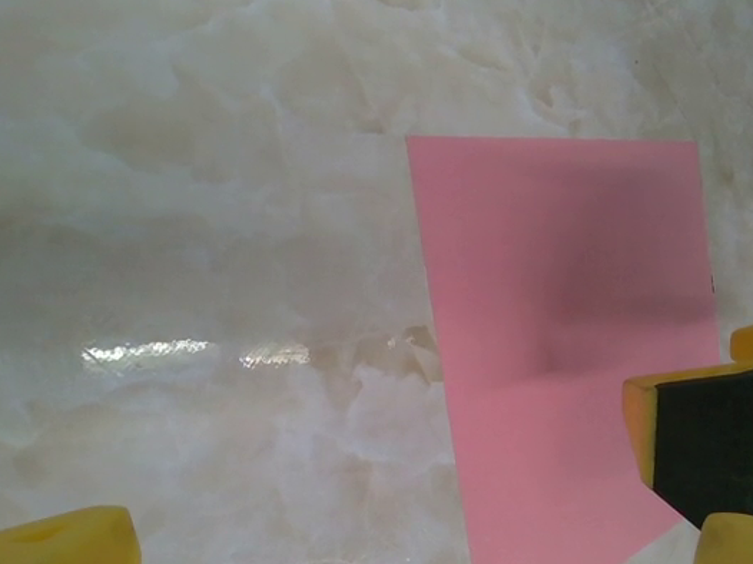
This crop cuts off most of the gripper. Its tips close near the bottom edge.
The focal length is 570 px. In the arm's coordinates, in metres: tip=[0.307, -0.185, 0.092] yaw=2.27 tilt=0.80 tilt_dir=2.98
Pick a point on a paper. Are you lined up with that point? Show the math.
Paper: at (567, 245)
Going straight down, the gripper lands at: (242, 462)
Offset right in the image ~ 0.134 m
Offset up in the image ~ 0.075 m
Image right, in the arm's axes = (cos(yaw), sin(yaw)) = (cos(2.27), sin(2.27)) = (-0.644, 0.765)
Image up, in the arm's axes = (-sin(yaw), cos(yaw)) = (-0.765, -0.644)
Move = offset right * image right + offset up * image up = 0.134 * (-0.644, 0.765) + 0.075 * (-0.765, -0.644) = (-0.144, 0.054) m
Target = tip + move = (0.307, -0.185) + (-0.144, 0.054) = (0.163, -0.131) m
Distance to move = sqrt((-0.144)**2 + 0.054**2) = 0.154 m
Lined up (within 0.02 m)? 0.154 >= 0.02, so no
